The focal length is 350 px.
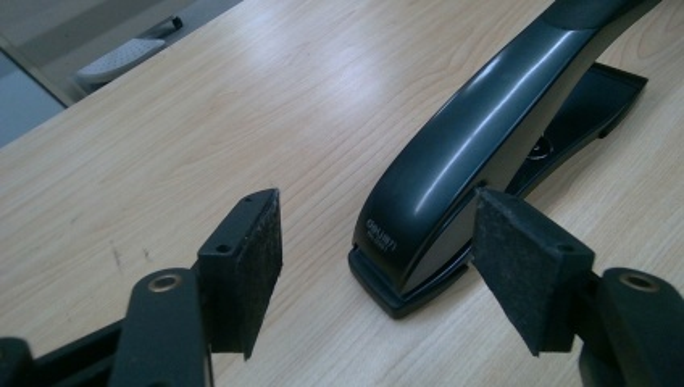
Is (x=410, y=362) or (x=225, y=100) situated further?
(x=225, y=100)

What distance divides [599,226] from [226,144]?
0.284 meters

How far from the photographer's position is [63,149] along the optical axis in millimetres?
378

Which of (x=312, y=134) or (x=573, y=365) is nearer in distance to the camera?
(x=573, y=365)

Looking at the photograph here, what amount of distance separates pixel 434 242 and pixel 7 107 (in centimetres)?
141.7

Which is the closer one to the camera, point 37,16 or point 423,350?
point 423,350

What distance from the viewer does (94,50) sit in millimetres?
1175

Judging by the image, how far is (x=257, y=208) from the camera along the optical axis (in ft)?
0.297

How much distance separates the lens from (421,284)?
0.183 metres

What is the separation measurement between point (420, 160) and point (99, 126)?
0.385 meters

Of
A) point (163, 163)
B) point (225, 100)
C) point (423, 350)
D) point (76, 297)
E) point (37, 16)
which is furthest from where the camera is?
point (37, 16)

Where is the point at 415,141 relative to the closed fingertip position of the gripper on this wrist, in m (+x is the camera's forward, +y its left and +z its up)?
(0.053, -0.025, 0.032)

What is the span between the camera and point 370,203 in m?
0.173

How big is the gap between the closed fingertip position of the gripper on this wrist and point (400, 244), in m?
0.053

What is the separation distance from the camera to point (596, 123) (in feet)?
0.720

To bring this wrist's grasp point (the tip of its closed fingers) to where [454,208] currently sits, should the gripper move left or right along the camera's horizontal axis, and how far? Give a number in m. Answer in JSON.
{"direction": "right", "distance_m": 0.040}

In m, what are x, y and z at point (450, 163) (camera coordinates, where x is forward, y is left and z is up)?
(0.156, -0.048, 0.013)

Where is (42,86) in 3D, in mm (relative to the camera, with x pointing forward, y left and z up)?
(1106, 954, 340)

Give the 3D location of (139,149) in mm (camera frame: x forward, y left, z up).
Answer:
(345, 201, 44)

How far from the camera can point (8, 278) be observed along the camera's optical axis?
28.3 cm

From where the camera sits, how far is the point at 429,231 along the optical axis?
0.510ft

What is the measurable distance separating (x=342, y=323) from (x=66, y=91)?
1.445 m

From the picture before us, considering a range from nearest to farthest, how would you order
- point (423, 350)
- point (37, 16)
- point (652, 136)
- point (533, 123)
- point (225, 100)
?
1. point (533, 123)
2. point (423, 350)
3. point (652, 136)
4. point (225, 100)
5. point (37, 16)

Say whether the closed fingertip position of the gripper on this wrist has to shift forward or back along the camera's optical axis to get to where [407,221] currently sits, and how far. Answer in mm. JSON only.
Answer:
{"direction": "forward", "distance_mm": 46}

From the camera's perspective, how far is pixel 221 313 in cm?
7.4

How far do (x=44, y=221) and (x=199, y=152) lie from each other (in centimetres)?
15.2

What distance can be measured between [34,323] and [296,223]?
202 millimetres
